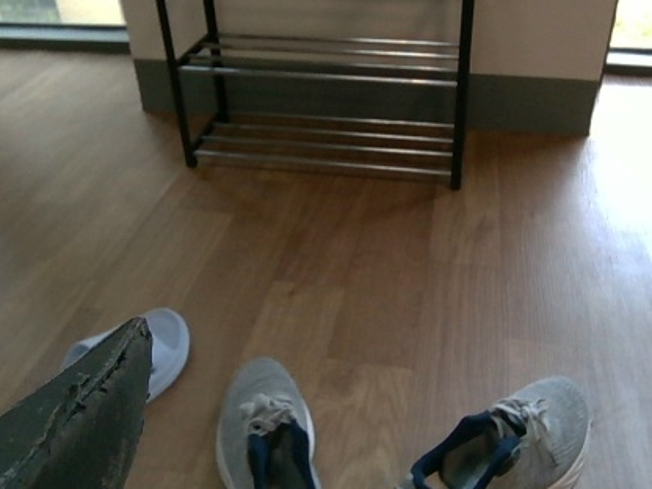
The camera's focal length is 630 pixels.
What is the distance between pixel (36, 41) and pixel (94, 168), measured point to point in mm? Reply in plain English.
Just about 768 mm.
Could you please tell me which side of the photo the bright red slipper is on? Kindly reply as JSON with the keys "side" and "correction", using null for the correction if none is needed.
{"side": "left", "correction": "The slipper is not bright red; it is a pale white or light grey."}
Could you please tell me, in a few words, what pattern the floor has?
Wood-grain planks
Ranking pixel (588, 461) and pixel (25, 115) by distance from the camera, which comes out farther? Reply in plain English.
That would be pixel (25, 115).
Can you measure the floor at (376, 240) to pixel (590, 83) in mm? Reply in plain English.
I'd say 565 mm.
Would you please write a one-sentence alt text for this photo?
A pair of grey sneakers and a pale slipper lie on the floor in front of an empty metal rack.
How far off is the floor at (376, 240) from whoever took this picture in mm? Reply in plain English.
I'd say 963 mm.
